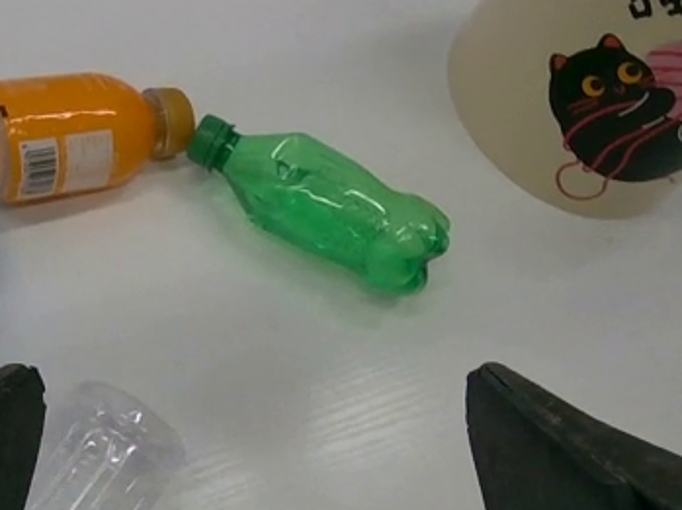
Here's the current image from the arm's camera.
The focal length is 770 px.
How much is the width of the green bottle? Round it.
about 0.06 m
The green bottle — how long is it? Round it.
about 0.15 m
